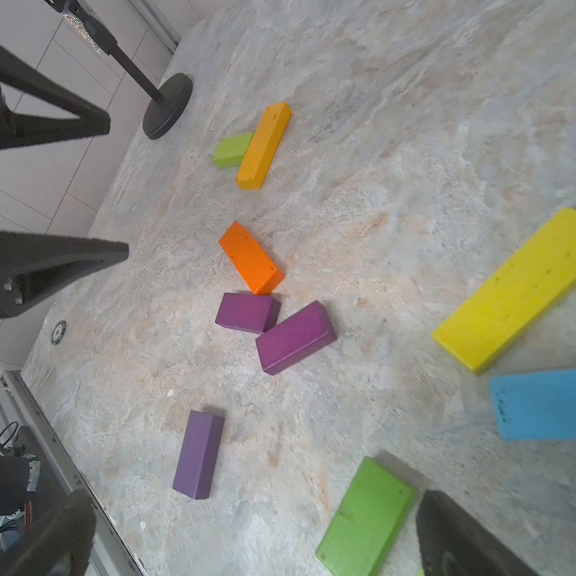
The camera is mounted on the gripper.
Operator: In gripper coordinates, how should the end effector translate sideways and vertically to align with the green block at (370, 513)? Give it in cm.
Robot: To line the gripper up with the green block at (370, 513) in its own frame, it should move 6.3 cm to the right and 8.6 cm down.
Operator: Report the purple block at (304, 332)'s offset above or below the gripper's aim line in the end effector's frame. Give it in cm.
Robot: In the tool frame, the vertical correction needed to align with the purple block at (304, 332) is 3.5 cm down.
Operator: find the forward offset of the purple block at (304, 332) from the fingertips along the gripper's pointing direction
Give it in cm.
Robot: About 15.6 cm, forward only.
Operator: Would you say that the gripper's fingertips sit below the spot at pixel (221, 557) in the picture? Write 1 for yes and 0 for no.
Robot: 0.
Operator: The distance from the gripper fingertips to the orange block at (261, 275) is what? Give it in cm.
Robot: approx 21.8 cm
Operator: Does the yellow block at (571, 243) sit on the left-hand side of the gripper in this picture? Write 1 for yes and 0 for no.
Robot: 0
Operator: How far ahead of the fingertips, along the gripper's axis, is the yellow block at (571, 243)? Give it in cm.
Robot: Approx. 10.4 cm.
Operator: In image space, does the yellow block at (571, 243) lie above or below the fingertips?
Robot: The yellow block at (571, 243) appears above the fingertips in the image.
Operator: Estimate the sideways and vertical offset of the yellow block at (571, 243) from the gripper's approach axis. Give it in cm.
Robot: Move the gripper 15.9 cm to the right and 4.3 cm up.
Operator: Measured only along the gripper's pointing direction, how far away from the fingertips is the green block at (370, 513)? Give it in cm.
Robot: Roughly 5.6 cm.
